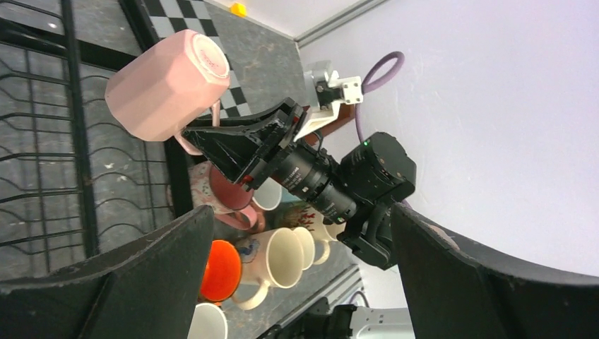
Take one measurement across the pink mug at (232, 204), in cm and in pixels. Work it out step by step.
True size ≈ 12.4 cm
Opposite edges: (189, 176), (257, 220)
Apparent size = √((257 − 189)² + (220 − 176)²) = 81 px
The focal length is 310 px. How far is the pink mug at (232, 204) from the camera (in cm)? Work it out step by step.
Depth = focal length × true size / apparent size = 310 × 12.4 / 81 = 47.5 cm
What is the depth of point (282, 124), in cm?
29.6
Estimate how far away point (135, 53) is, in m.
0.501
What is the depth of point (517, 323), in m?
0.060
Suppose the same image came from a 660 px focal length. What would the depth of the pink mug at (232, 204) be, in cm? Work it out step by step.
Depth = focal length × true size / apparent size = 660 × 12.4 / 81 = 101.0 cm
